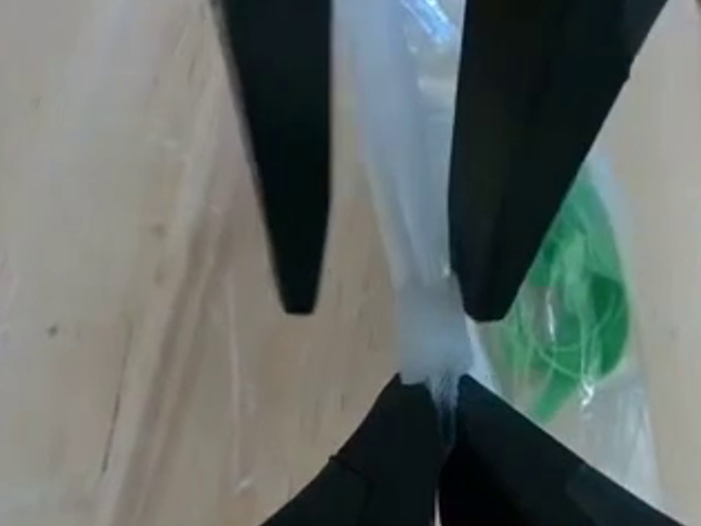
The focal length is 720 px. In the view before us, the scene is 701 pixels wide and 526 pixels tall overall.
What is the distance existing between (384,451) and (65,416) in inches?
5.56

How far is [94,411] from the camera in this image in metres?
0.193

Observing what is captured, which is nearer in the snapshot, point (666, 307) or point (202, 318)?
point (202, 318)

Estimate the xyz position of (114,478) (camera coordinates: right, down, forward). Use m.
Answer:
(-0.061, 0.056, 0.187)

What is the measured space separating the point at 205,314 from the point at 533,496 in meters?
0.153

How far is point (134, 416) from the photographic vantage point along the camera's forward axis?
19.3 centimetres

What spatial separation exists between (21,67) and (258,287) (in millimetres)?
104

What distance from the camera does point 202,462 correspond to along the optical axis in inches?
7.52

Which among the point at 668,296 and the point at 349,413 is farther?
the point at 668,296

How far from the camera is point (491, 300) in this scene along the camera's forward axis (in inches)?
3.77

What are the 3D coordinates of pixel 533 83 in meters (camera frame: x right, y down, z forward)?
(0.022, -0.021, 0.085)

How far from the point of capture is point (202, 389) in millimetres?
199

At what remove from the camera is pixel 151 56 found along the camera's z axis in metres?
0.237

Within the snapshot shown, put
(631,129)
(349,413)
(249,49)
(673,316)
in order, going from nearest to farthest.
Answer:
(249,49), (349,413), (673,316), (631,129)

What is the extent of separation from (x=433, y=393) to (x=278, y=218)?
0.031 m

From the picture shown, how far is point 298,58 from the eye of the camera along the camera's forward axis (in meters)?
0.079

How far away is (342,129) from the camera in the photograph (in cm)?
23.6

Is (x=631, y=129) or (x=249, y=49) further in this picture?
(x=631, y=129)

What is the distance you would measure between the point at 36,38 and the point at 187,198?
7.4 centimetres

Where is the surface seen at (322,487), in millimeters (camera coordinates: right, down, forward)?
(-3, 21, 68)

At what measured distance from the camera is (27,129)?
0.727 ft

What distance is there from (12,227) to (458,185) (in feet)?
0.508

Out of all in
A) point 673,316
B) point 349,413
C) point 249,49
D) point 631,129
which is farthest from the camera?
point 631,129
